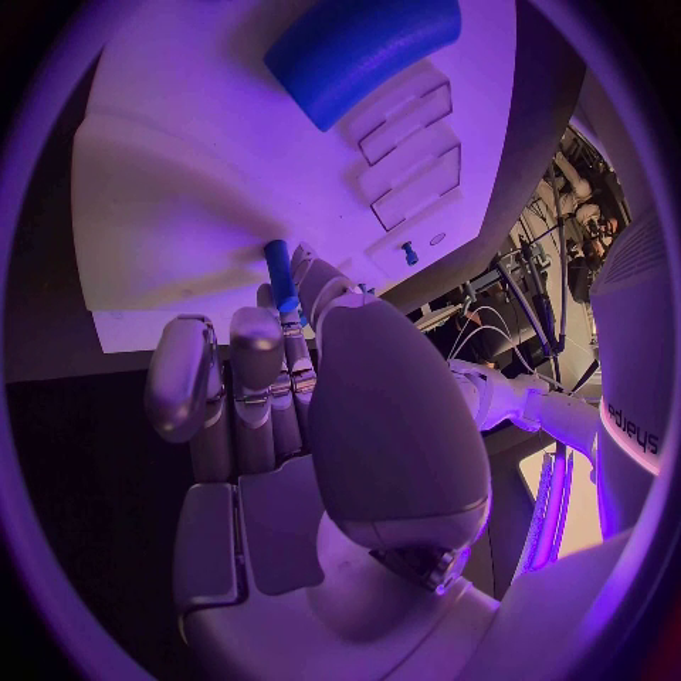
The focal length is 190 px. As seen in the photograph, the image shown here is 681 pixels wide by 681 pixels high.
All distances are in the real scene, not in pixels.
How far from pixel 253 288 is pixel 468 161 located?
216 millimetres

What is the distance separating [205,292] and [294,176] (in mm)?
108

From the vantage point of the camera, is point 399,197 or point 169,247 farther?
point 399,197

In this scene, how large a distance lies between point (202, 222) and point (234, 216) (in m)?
0.020

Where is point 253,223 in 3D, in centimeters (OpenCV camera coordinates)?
(-5.3, -6.1, 10.8)

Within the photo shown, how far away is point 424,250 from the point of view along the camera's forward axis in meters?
0.233

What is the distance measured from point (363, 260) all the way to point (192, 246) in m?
0.168

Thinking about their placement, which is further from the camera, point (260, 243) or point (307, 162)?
point (260, 243)

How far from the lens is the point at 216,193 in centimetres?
8.0

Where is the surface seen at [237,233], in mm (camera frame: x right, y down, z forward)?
(-64, -56, 109)

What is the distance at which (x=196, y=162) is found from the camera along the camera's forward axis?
6.1 cm

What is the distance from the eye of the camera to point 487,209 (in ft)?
0.631

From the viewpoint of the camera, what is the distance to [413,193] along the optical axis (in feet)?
0.376

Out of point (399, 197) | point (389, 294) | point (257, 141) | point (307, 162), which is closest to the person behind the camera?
point (257, 141)

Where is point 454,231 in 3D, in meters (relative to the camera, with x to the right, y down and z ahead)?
(0.164, -0.119, 0.215)

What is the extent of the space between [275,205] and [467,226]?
0.255 meters

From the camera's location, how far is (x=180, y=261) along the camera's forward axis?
0.101 meters

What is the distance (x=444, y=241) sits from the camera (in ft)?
0.760

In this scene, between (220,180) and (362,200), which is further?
(362,200)

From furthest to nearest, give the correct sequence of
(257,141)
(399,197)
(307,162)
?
(399,197) → (307,162) → (257,141)

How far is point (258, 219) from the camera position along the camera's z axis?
108 millimetres

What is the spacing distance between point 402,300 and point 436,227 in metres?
0.279

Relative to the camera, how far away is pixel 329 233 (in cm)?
14.9
